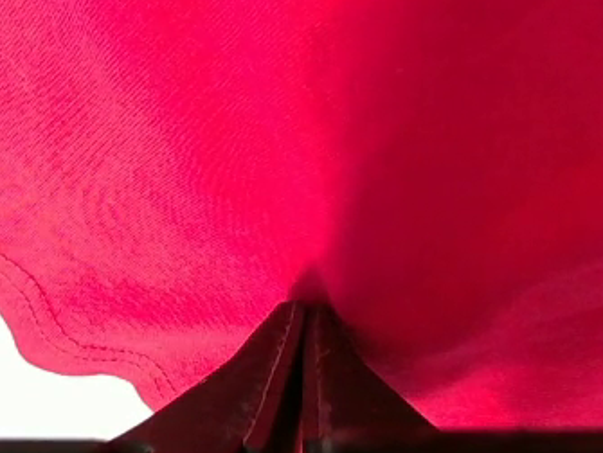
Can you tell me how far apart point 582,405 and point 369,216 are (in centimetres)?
5.6

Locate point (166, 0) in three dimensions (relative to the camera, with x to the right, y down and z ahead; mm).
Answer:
(-20, -34, 108)

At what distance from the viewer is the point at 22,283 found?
177mm

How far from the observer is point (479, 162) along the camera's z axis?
0.343 feet

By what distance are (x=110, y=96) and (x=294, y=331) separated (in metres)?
0.052

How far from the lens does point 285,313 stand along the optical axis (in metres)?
0.131

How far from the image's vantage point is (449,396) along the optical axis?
5.61 inches

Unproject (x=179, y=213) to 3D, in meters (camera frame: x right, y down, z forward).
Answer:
(-0.023, -0.003, 0.136)

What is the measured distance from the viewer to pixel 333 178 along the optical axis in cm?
11.6

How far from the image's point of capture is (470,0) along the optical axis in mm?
90

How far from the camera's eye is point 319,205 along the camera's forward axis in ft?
0.397

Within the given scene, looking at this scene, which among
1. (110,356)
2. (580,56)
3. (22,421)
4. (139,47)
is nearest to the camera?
(580,56)

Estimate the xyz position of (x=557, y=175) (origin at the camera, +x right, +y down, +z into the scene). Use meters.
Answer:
(0.037, -0.007, 0.101)

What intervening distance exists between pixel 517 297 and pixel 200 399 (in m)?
0.056

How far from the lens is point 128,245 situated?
0.149 meters

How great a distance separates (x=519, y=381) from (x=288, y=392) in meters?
0.053

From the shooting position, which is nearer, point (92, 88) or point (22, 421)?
point (92, 88)

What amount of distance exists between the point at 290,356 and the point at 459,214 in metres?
0.035

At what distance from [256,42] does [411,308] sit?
0.179ft

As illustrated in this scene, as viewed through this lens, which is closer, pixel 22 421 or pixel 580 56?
pixel 580 56

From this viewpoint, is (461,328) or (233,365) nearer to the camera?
(233,365)

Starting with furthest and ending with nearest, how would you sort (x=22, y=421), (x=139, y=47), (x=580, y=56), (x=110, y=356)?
(x=22, y=421)
(x=110, y=356)
(x=139, y=47)
(x=580, y=56)

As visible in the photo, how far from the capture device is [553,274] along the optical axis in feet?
0.362
